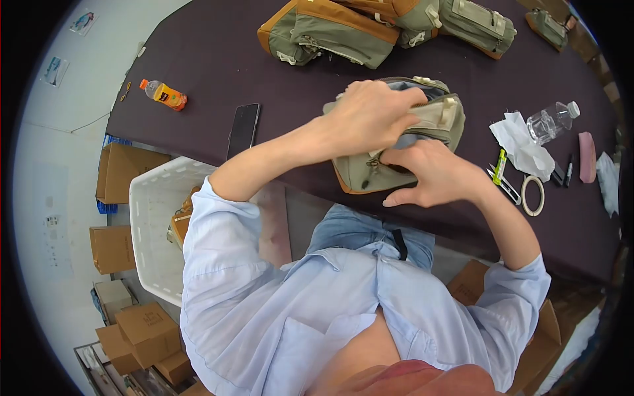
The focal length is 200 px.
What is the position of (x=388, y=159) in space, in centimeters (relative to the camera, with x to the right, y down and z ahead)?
(7.9, -4.6, 24.3)

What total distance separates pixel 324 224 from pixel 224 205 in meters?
0.362

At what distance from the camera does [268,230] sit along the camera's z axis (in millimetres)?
926

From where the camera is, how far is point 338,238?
54.0 cm

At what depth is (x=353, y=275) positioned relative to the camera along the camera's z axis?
249mm

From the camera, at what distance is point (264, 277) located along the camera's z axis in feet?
0.862

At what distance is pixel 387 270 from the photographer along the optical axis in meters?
0.265

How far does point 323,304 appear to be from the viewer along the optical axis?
0.204 meters

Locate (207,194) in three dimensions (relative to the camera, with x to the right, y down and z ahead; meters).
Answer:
(-0.164, -0.003, 0.251)

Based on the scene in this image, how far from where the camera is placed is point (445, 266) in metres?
1.037

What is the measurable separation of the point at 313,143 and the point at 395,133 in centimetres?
8.9

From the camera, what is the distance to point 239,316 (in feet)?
0.545

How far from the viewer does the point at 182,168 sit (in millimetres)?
701

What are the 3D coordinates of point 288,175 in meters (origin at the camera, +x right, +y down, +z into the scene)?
(-0.112, -0.063, 0.616)
